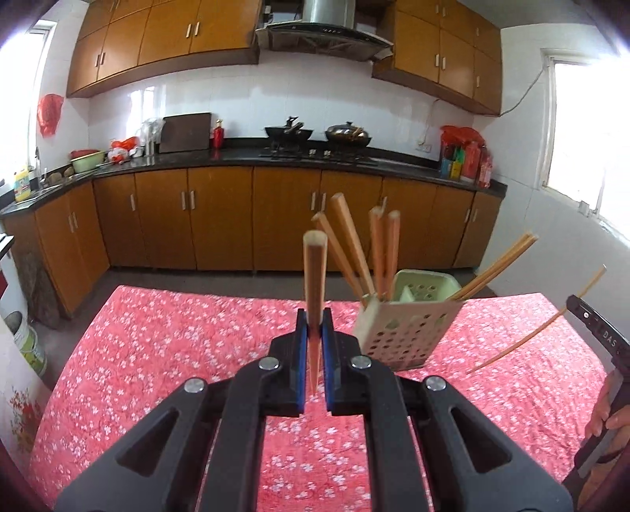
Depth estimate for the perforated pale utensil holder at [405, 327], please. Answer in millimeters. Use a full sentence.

The distance between the lens and the perforated pale utensil holder at [405, 327] is 272 millimeters.

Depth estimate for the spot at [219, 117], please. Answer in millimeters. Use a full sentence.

The distance between the lens and the spot at [219, 117] is 1489 millimeters.

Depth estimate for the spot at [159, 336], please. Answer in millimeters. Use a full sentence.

The distance between the lens and the spot at [159, 336] is 319 millimeters.

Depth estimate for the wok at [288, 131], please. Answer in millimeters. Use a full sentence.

The distance between the lens and the wok at [288, 131] is 1271 millimeters.

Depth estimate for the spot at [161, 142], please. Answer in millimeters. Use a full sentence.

The distance between the lens and the spot at [161, 142] is 1422 millimeters.

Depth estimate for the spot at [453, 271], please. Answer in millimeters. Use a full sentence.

The distance between the lens and the spot at [453, 271] is 1871 millimeters.

